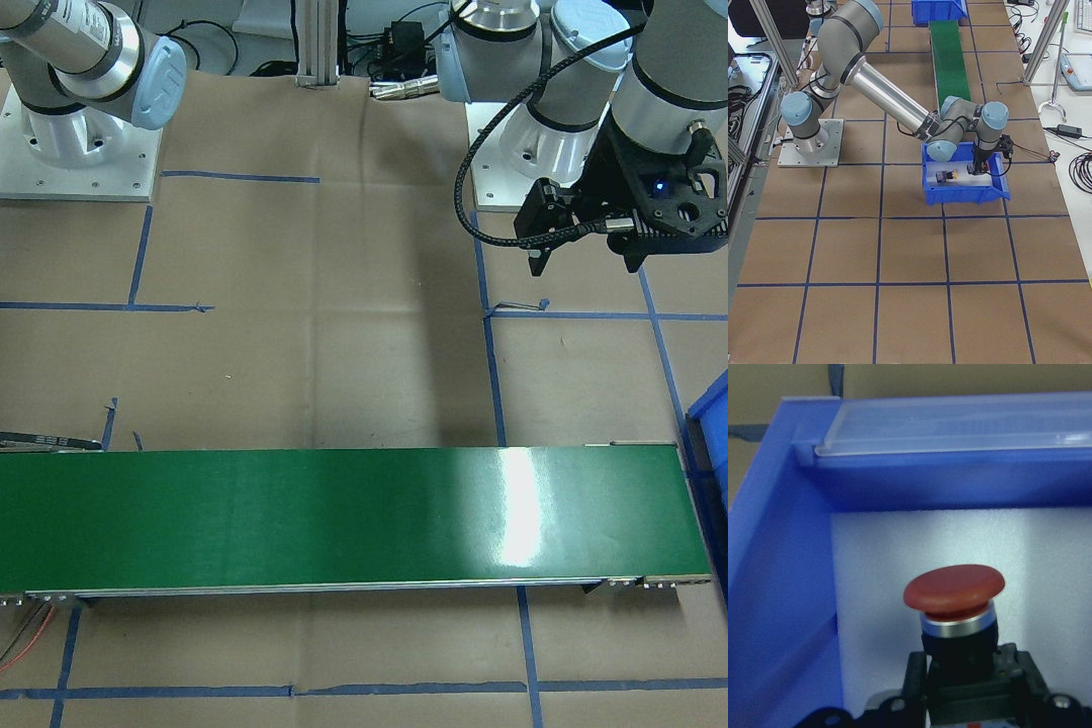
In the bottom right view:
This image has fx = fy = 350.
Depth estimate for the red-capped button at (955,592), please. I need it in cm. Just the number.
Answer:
13.9
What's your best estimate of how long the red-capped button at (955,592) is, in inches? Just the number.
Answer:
1.6
